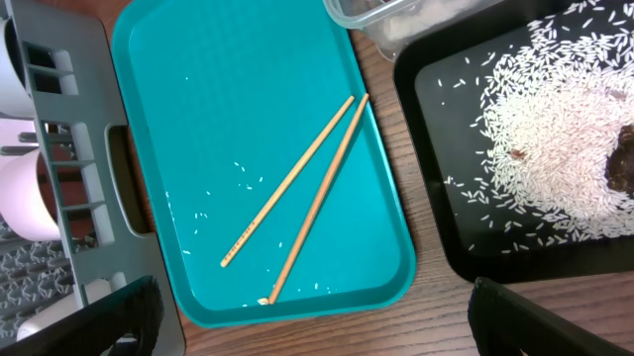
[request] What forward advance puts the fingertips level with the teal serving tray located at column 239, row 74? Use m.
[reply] Around 0.294 m to go.
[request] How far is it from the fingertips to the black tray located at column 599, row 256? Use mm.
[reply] roughly 239 mm
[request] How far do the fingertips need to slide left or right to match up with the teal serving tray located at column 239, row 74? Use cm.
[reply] My estimate is 8.4 cm to the left.
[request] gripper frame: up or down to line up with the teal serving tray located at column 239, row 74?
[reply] Shift up.
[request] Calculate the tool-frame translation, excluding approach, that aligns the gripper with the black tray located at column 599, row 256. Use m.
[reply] You'd move 0.200 m to the right and 0.073 m down.
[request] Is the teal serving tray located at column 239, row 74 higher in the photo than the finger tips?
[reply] Yes.
